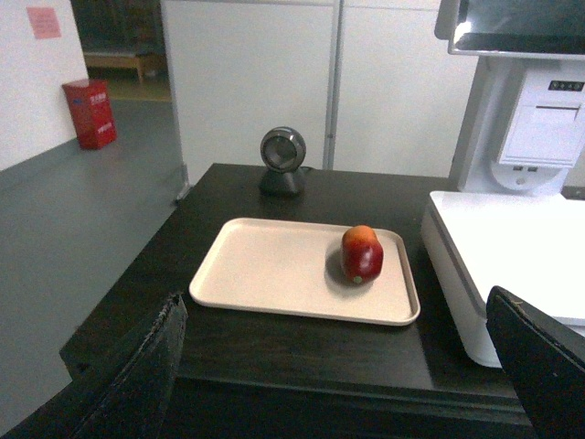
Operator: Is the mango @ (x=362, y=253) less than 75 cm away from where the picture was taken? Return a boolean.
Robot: true
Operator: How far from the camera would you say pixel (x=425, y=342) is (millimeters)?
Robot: approx. 429 mm
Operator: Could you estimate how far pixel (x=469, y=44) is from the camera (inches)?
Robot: approx. 20 in
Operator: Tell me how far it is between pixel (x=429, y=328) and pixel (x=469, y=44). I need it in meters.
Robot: approx. 0.39 m
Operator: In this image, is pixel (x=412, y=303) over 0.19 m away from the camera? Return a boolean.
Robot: true
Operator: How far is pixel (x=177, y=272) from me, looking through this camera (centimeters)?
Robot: approx. 53 cm
